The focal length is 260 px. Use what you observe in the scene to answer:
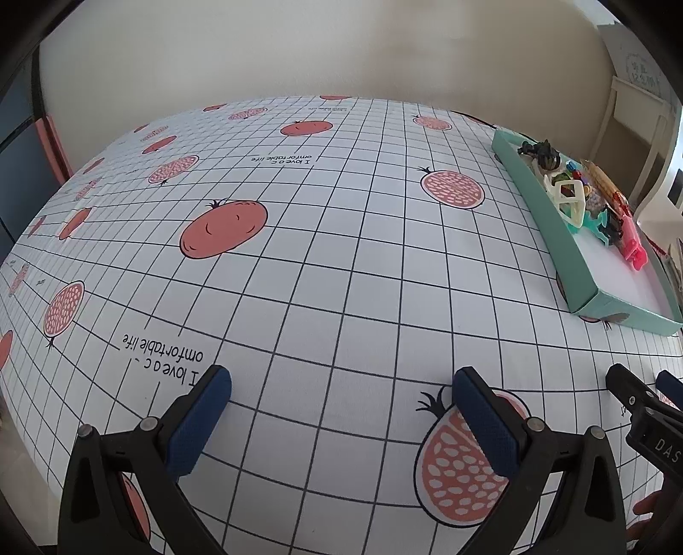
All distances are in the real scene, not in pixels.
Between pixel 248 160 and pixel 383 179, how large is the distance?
5.87 inches

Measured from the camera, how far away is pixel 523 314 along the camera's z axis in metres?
0.135

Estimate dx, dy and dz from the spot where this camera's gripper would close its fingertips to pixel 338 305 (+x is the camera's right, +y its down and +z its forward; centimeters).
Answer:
(-0.1, -2.9, 0.9)

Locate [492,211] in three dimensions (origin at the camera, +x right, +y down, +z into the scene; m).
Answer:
(0.134, -0.073, 0.195)

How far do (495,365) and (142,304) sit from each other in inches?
8.53

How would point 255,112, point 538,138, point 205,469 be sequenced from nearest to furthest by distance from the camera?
point 205,469 < point 255,112 < point 538,138

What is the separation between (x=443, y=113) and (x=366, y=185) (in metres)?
0.347

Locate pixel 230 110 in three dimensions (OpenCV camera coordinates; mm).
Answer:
(-227, -379, 409)

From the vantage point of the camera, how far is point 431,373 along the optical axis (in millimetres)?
117

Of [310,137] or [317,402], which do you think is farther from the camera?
[310,137]

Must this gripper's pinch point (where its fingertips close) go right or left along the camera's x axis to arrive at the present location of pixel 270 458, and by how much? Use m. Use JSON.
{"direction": "left", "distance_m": 0.030}

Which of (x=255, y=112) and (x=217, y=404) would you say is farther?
(x=255, y=112)

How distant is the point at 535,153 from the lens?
211 mm

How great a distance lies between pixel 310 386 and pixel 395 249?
9.9 cm

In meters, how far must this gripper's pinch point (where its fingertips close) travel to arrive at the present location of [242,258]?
0.090

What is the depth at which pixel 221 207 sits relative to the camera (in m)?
0.195

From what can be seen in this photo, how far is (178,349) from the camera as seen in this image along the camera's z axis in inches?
4.81

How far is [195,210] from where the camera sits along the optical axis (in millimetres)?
196

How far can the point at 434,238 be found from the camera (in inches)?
6.74

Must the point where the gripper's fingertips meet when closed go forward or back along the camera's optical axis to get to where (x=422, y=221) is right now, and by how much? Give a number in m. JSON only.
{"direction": "forward", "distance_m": 0.051}

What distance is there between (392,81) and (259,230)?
525 mm

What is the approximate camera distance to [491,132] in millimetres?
347

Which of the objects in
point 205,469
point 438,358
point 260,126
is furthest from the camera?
point 260,126

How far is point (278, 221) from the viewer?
18.0 cm

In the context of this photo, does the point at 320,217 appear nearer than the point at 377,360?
No

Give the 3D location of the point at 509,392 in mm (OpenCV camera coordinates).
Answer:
(87, 50, 108)

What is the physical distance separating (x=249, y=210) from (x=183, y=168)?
6.38 inches
